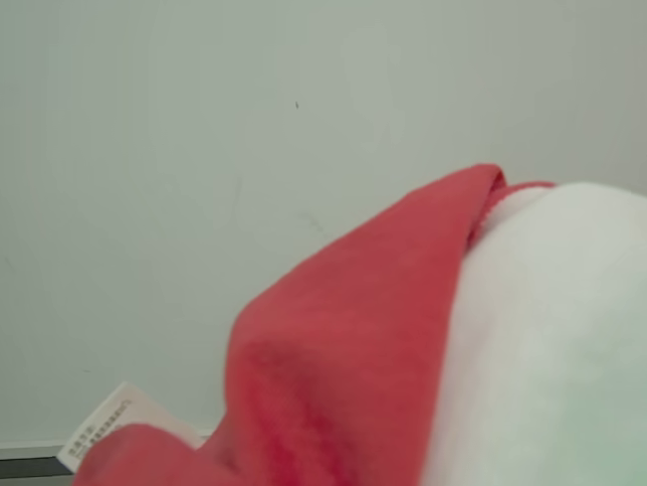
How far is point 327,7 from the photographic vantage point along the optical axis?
0.681m

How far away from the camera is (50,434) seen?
0.806 m

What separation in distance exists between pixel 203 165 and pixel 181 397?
37.5 centimetres

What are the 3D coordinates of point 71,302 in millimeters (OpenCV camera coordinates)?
(-371, 89, 755)

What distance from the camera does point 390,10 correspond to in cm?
68.5

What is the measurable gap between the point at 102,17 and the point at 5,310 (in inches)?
16.90

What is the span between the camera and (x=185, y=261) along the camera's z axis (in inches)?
29.60

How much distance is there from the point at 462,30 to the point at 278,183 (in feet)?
1.067

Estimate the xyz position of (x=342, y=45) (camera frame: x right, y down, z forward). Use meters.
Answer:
(0.026, -0.257, 0.693)

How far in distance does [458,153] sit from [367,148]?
0.136m

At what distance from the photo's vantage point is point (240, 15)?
0.679 m

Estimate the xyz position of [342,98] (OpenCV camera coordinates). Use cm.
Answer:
(2.6, -19.5, 70.8)

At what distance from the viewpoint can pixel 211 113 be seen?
2.313 feet

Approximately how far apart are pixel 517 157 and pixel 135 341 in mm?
649

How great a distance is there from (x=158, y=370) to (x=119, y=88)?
412mm

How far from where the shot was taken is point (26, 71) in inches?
26.74

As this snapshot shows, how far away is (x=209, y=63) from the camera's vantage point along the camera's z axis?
2.262ft

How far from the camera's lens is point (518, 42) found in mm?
700
